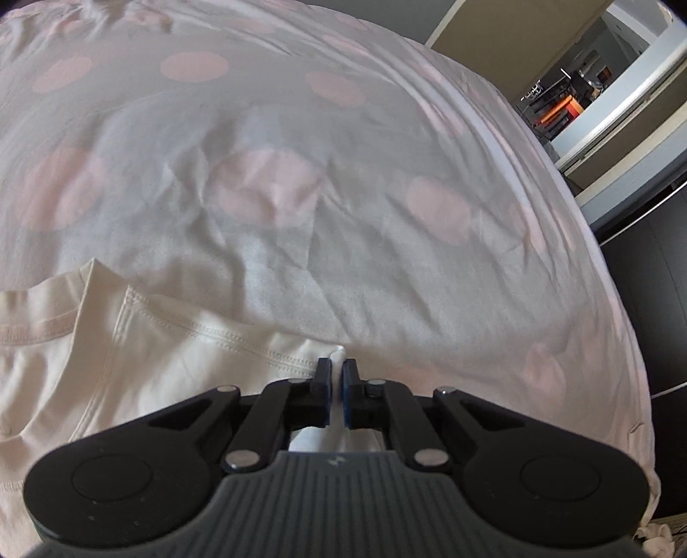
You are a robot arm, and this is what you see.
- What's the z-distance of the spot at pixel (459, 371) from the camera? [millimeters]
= 203
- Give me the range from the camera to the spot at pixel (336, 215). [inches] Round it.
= 9
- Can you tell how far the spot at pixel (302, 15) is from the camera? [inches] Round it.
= 15
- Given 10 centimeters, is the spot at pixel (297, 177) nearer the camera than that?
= No
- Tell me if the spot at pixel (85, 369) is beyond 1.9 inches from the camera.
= Yes
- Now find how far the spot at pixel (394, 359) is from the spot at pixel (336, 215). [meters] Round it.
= 0.10
